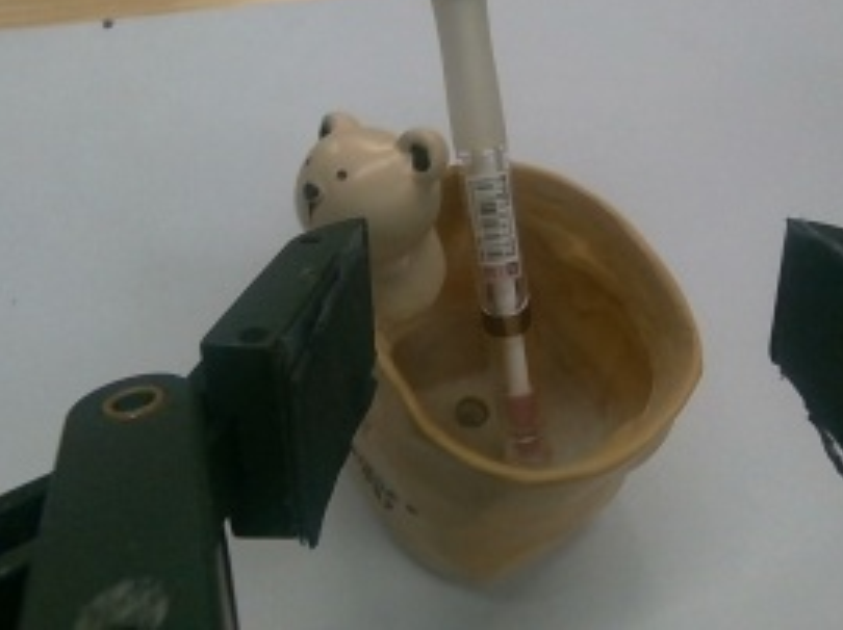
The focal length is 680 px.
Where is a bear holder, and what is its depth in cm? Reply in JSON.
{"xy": [479, 513], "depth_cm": 13.0}
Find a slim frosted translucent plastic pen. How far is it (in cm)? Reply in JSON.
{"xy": [504, 279], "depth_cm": 15.3}
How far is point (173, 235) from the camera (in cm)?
22.8
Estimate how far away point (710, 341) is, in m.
0.233
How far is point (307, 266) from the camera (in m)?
0.085
